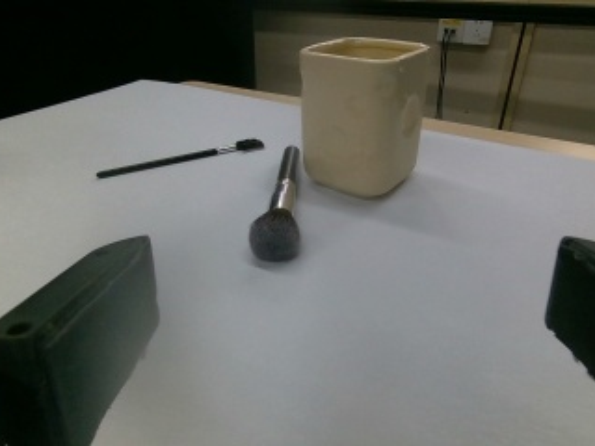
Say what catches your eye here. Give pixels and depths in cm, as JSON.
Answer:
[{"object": "black makeup brush", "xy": [279, 212], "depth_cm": 26.9}, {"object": "cream square cup", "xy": [363, 116], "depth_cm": 28.4}, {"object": "thin black applicator", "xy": [173, 160], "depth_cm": 40.4}]

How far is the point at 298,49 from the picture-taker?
1.680m

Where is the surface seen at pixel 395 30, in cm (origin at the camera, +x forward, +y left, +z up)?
(144.0, -35.4, 69.6)

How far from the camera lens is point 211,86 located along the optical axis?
0.740 meters

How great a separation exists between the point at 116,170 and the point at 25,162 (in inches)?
4.38

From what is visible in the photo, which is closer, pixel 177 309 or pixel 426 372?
pixel 426 372

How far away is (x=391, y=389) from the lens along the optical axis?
18.3 centimetres

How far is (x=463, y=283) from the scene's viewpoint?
238mm

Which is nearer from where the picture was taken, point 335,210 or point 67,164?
point 335,210

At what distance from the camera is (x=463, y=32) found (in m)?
1.322

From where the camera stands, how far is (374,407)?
17.6cm

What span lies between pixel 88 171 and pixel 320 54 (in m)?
0.253

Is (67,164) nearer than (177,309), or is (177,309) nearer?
(177,309)

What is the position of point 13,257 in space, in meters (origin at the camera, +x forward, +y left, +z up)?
(0.283, 0.194, -0.024)

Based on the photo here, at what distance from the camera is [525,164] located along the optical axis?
37.2 cm

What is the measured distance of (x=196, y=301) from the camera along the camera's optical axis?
23.8 centimetres

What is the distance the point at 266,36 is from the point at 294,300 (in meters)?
1.718

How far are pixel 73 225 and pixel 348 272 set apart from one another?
0.702ft
